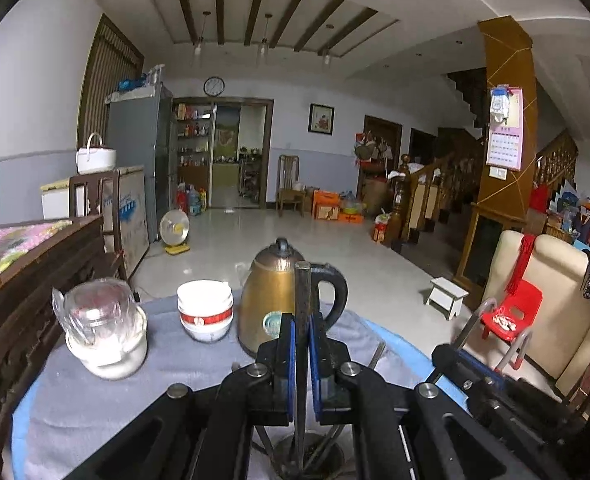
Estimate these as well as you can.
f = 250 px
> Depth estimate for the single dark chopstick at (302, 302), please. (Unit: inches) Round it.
Approx. 4 inches.
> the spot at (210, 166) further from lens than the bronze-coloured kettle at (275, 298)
Yes.
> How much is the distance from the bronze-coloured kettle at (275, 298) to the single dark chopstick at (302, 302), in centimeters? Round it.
Approx. 33 centimeters.
